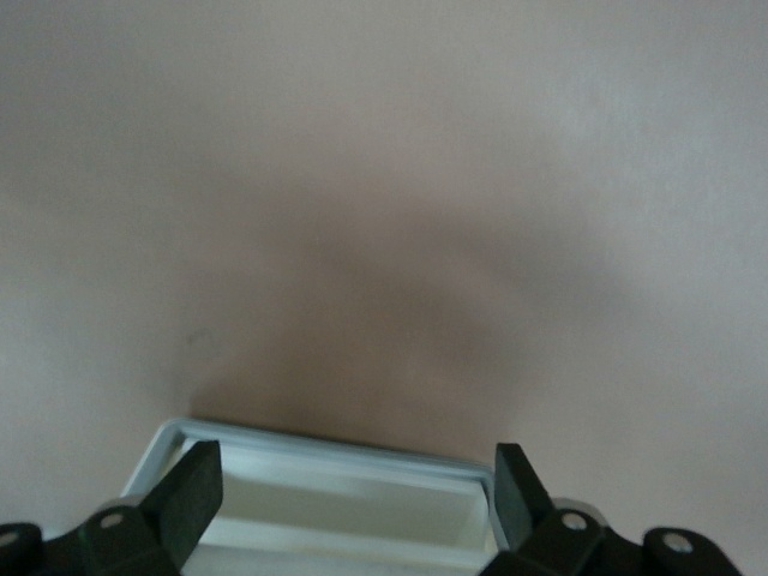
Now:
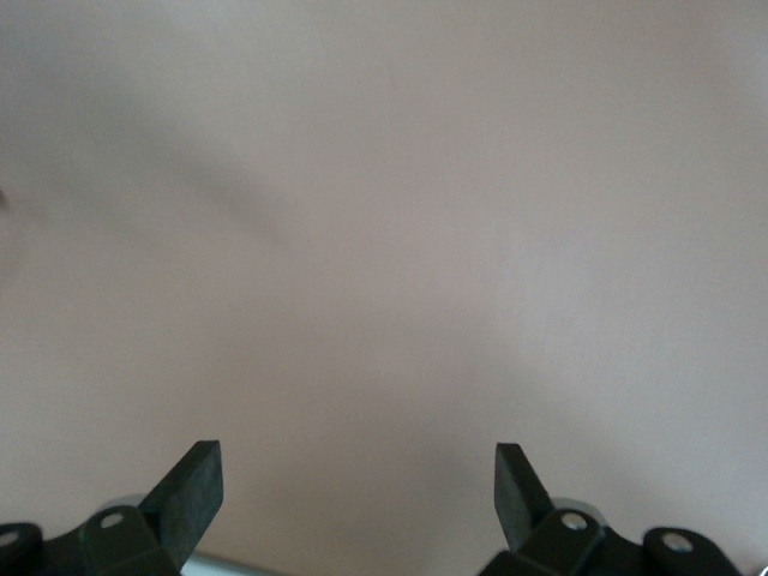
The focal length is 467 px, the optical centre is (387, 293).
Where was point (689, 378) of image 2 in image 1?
out of view
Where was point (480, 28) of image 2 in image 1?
out of view
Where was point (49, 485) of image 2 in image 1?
[59, 363]
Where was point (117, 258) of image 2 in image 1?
[22, 49]
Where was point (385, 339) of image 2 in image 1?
[413, 111]
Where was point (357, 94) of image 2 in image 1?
out of view
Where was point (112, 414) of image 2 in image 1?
[95, 272]
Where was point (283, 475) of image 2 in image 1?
[316, 323]
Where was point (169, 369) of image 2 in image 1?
[142, 202]
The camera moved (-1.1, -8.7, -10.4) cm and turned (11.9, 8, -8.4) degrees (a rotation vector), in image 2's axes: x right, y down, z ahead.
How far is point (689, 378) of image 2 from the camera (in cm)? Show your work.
Same point in image 1: out of view, so can't triangulate
Depth ≈ 43.7 cm
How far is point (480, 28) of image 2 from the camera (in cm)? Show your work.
Same point in image 1: out of view, so can't triangulate
Depth ≈ 33.9 cm
